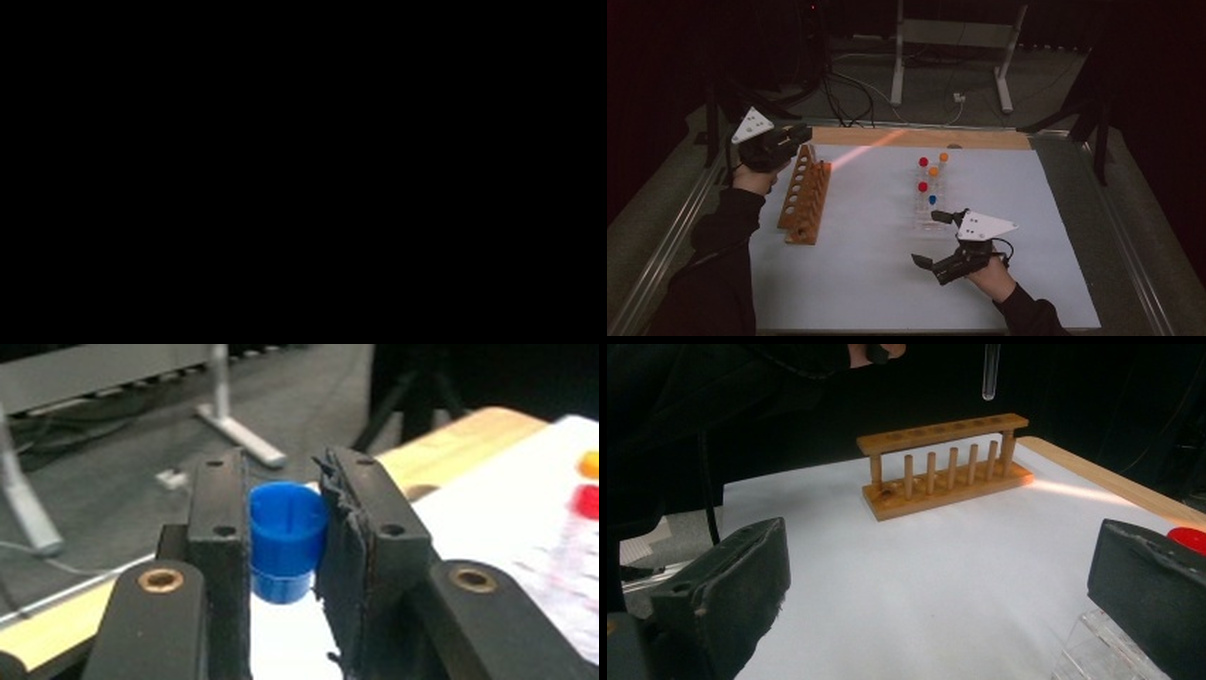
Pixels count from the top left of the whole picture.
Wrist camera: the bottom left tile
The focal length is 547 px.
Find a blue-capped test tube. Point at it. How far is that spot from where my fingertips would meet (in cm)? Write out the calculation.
Where the fingertips would meet: pixel (279, 514), depth ≈ 11.4 cm
Blue-capped test tube: pixel (286, 540), depth ≈ 9.2 cm
Forward = object depth − fingertip depth = 9.2 − 11.4 = -2.2 cm
Right of the fingertips ≈ -0.1 cm
Down from the fingertips ≈ 0.3 cm
Distance = √(forward² + right² + down²) = √((-2.2)² + (-0.1)² + 0.3²) = 2.2 cm
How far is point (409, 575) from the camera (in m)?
0.074
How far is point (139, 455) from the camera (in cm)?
185.5
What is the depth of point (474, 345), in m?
1.407
